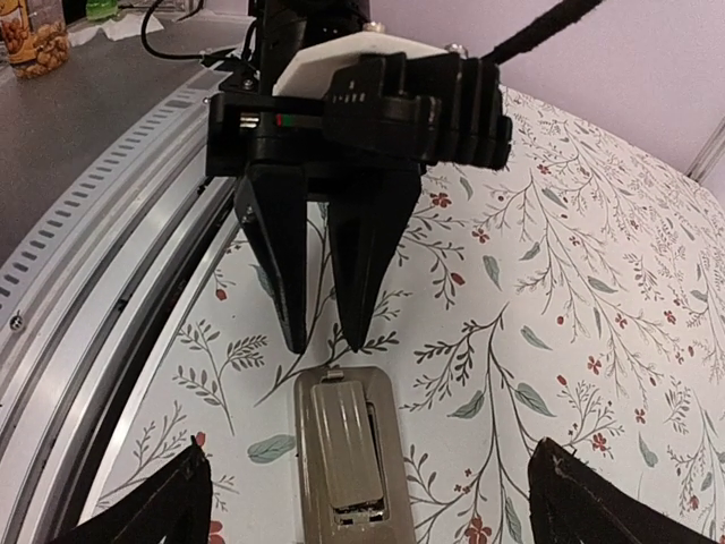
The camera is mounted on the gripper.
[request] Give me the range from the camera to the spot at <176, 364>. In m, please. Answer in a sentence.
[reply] Looking through the camera, the spot at <176, 364> is about 0.187 m away.
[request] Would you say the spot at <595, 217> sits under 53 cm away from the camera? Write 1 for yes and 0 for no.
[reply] 1
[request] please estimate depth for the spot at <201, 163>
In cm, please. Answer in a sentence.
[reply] The z-distance from the camera to the spot at <201, 163> is 29.1 cm.
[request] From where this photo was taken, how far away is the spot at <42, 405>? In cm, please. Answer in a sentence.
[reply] The z-distance from the camera to the spot at <42, 405> is 15.1 cm.
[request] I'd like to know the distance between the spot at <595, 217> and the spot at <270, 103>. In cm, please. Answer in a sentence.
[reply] A string stretched from the spot at <595, 217> to the spot at <270, 103> would measure 35.5 cm.
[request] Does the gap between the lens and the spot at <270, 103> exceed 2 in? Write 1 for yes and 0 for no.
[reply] 1
